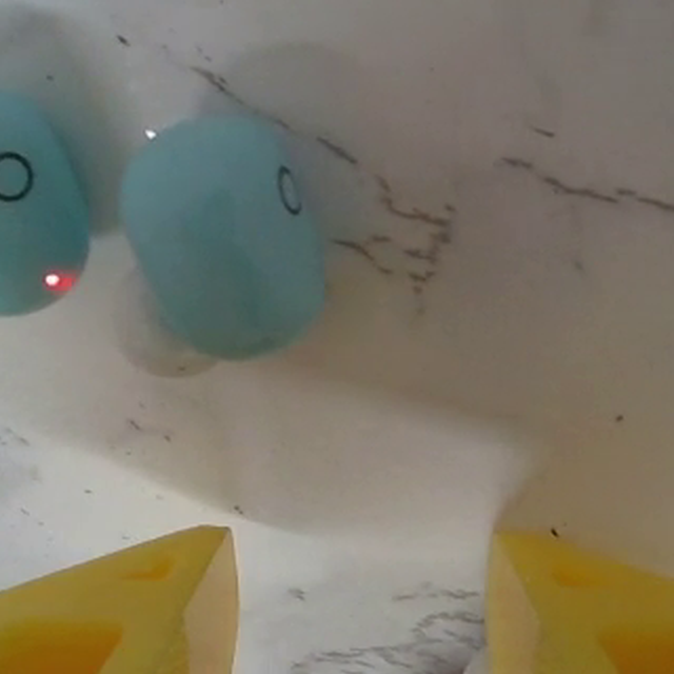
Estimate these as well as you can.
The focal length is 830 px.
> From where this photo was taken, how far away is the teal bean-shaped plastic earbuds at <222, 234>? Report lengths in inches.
About 2.5 inches
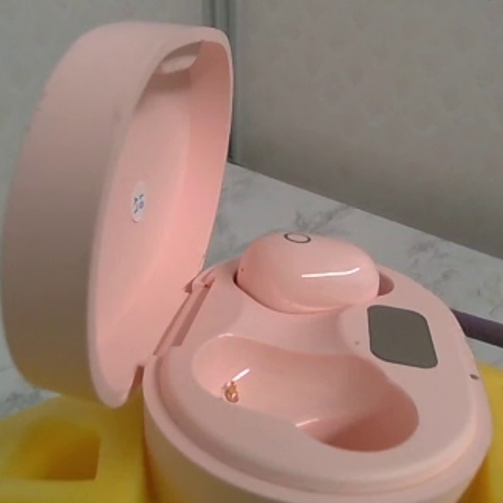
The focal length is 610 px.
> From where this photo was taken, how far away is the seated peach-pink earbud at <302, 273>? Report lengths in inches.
About 3.5 inches
